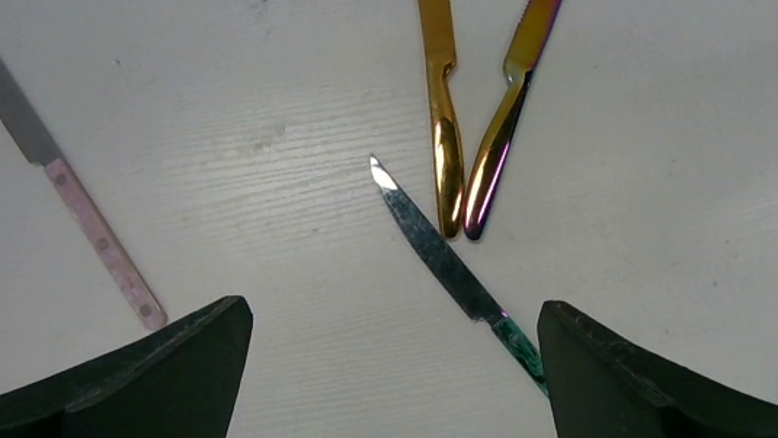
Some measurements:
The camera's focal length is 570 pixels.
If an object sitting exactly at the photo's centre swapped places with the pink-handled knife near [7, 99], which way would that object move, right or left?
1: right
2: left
2

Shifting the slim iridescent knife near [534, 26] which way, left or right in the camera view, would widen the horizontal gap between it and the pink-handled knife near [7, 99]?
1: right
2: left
1

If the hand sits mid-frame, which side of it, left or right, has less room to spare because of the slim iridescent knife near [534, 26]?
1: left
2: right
2

